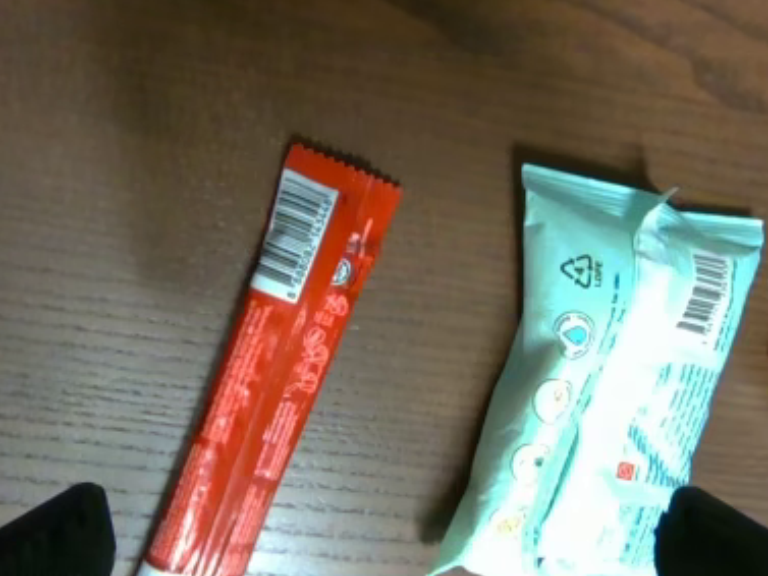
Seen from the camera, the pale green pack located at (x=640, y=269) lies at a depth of 7.2 inches.
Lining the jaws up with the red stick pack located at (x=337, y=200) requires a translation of 0.4 inches left and 0.6 inches up.
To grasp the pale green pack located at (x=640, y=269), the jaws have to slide right.
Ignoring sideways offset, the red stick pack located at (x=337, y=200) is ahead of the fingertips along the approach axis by 4.0 inches.
